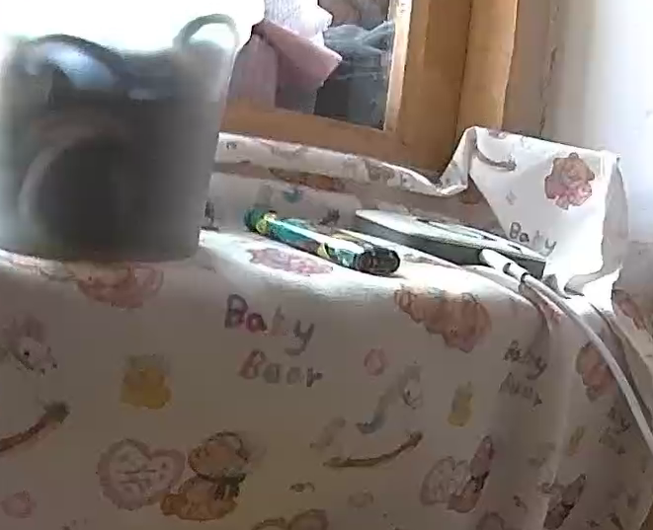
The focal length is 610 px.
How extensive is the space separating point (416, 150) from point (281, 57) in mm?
110

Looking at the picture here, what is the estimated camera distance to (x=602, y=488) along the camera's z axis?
0.320 metres

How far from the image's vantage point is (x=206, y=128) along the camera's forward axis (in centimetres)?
19.3

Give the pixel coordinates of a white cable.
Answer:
[638, 408]

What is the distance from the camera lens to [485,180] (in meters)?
0.364

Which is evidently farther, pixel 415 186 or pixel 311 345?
pixel 415 186

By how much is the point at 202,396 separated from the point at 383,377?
6.5cm

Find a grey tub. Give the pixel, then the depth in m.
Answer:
[102, 146], 0.168 m

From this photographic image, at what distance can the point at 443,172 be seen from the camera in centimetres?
41.0

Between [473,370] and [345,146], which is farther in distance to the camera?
[345,146]

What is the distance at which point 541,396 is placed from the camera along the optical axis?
256mm

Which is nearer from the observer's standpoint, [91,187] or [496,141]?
[91,187]

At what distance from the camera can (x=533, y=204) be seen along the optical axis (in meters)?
0.343

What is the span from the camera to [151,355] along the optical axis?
167 millimetres

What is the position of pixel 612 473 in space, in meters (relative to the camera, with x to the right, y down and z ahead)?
(0.175, 0.111, 0.319)

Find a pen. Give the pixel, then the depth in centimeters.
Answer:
[319,240], 24.2 centimeters

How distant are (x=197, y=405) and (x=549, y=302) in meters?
0.158

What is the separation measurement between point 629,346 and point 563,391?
0.056m

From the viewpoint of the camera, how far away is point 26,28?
156mm

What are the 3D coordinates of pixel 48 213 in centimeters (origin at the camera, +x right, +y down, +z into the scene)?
(-8.1, -1.8, 16.8)
